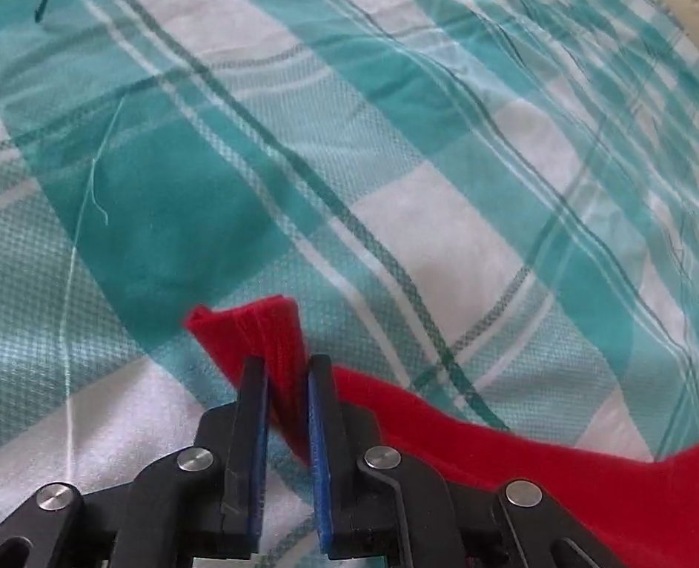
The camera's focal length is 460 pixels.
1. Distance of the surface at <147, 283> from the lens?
Roughly 14.6 cm from the viewpoint.
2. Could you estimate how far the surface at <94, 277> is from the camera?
13.6 cm.
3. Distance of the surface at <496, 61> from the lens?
Roughly 36.3 cm.
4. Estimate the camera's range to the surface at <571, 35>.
Roughly 63.4 cm from the viewpoint.
